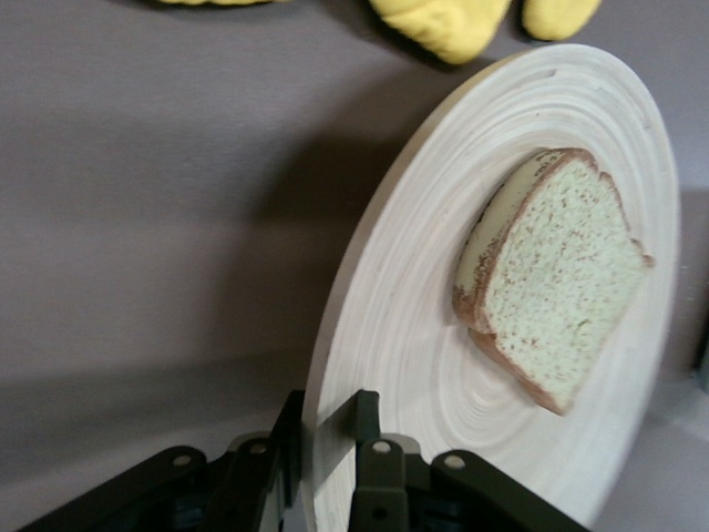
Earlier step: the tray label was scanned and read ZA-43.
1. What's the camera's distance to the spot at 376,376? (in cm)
16.2
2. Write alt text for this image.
A black gripper at the edge of a pale round plate with sliced bread on it, above a grey surface.
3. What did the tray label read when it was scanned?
ZA-43
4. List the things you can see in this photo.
Bread, round plate, black gripper, yellow objects, grey surface
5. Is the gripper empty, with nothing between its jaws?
No, the rim of a round plate is between its jaws.
